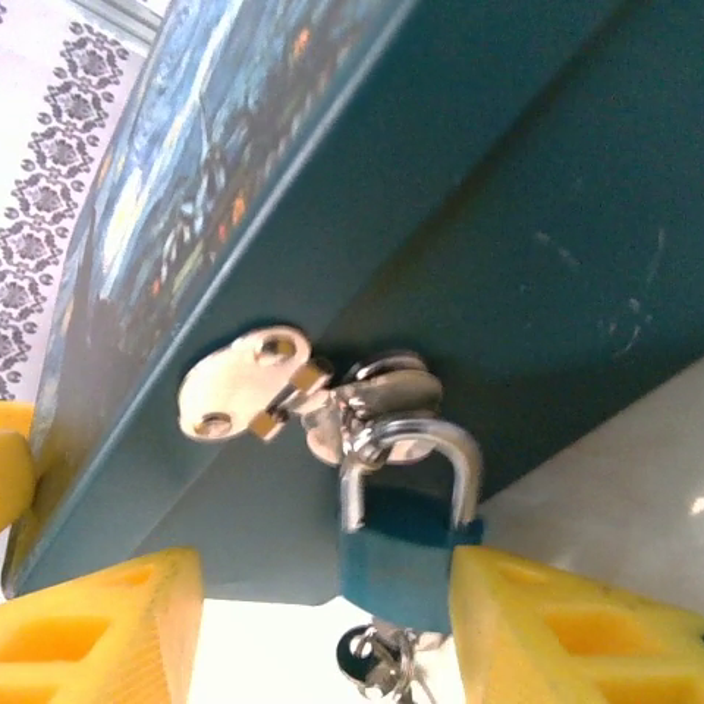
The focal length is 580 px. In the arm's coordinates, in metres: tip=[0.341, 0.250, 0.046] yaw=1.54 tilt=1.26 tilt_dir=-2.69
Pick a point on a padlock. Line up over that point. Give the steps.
Padlock: pixel (401, 536)
Spot straight below the gripper: (356, 580)
Offset right in the image ≈ 0.012 m
Offset up in the image ≈ 0.005 m
Image right, in the arm's axes = (cos(yaw), sin(yaw)) = (cos(1.54), sin(1.54)) = (0.031, 1.000)
Image up, in the arm's axes = (-sin(yaw), cos(yaw)) = (-1.000, 0.031)
Move = offset right * image right + offset up * image up = 0.012 * (0.031, 1.000) + 0.005 * (-1.000, 0.031) = (-0.005, 0.012) m
New position = tip + move = (0.341, 0.250) + (-0.005, 0.012) = (0.336, 0.262) m
Distance to move = sqrt((-0.005)^2 + 0.012^2) = 0.013 m
Lined up to begin with (within 0.02 m)? 0.013 < 0.02, so yes
